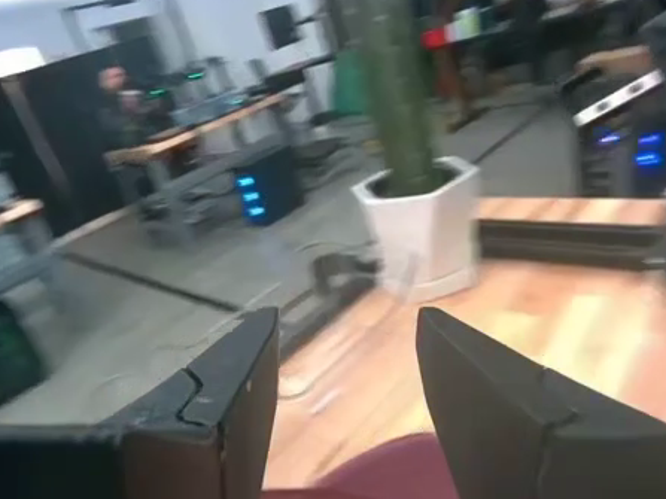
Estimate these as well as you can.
between the spot at pixel (264,289) and the spot at pixel (555,43) which is further from camera
=> spot at pixel (555,43)
between the spot at pixel (35,30) and the spot at pixel (599,328) which is further from camera
=> spot at pixel (35,30)
How much distance separates the camera from the spot at pixel (517,23)? I need it in feet. Number only.
=> 12.6
